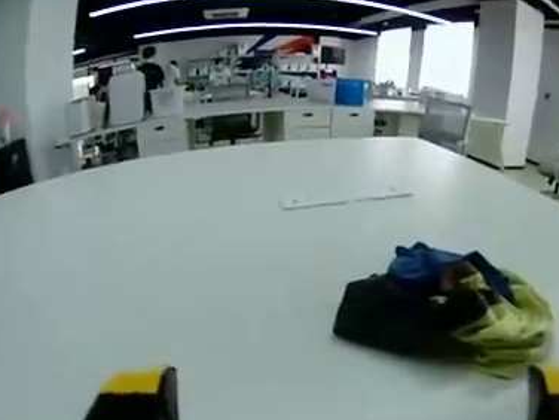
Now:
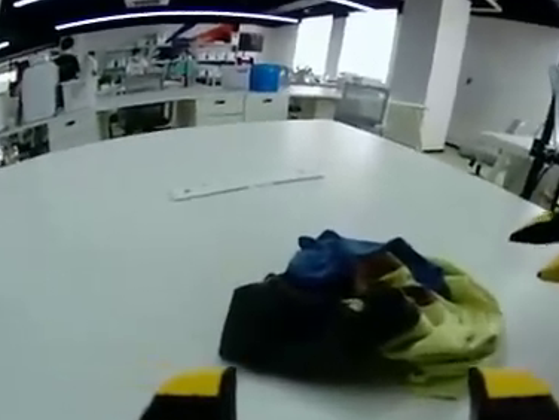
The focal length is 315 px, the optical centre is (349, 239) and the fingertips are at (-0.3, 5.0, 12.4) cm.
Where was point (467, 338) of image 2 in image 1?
[521, 330]
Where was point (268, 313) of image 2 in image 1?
[374, 302]
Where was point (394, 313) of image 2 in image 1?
[469, 307]
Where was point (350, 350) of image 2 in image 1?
[432, 333]
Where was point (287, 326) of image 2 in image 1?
[389, 313]
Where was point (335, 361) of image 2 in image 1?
[421, 342]
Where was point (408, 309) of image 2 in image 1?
[479, 304]
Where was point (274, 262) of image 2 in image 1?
[374, 265]
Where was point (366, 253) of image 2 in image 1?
[450, 262]
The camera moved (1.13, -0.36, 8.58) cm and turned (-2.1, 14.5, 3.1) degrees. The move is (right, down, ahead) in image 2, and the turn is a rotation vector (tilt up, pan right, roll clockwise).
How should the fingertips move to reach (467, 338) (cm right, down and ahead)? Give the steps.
In image 1: (521, 330)
Lens distortion: too large to triangulate
Estimated depth ≈ 22.7 cm
Right of the camera ≈ 9.3 cm
Down from the camera ≈ 7.8 cm
From the fingertips = (right, down, depth) - fingertips = (9.3, 7.8, 22.7) - (-0.3, 5.0, 12.4) = (9.6, 2.8, 10.3) cm
Would closing now pinch that exact spot? no
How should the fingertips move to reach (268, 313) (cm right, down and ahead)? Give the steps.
In image 1: (374, 302)
Lens distortion: too large to triangulate
Estimated depth ≈ 24.0 cm
Right of the camera ≈ -6.5 cm
Down from the camera ≈ 5.9 cm
From the fingertips = (right, down, depth) - fingertips = (-6.5, 5.9, 24.0) - (-0.3, 5.0, 12.4) = (-6.2, 0.9, 11.6) cm
Would closing now pinch that exact spot? no
